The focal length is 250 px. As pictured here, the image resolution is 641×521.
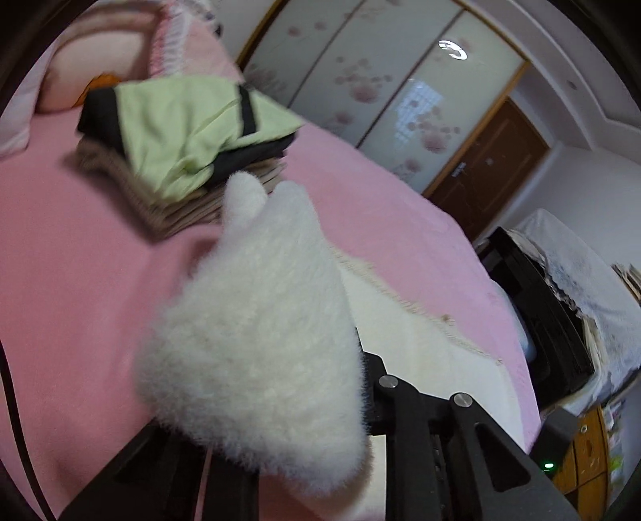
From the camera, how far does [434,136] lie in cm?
169.1

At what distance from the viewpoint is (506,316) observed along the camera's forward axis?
671 mm

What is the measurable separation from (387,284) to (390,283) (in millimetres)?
12

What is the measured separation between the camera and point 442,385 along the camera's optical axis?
29.0cm

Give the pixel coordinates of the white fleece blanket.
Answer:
[257,361]

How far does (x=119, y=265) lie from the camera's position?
18.8 centimetres

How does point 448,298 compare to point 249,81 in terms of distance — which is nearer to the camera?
point 448,298

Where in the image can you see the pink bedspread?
(80, 261)

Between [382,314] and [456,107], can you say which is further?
[456,107]

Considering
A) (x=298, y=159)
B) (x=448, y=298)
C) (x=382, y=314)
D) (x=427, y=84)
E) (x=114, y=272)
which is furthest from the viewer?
(x=427, y=84)

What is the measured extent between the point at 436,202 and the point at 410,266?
8.249 ft

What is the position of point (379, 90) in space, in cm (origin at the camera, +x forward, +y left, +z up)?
(157.9, -49.2, 148.6)

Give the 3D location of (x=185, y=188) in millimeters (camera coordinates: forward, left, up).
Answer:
(218, 138, 86)

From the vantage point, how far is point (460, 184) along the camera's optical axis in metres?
2.390

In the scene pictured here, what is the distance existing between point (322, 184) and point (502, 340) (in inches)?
25.81

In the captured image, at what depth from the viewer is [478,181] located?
2.305 meters

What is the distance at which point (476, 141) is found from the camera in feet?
6.736

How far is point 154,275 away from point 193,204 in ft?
0.341

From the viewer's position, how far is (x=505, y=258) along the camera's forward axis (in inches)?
57.65
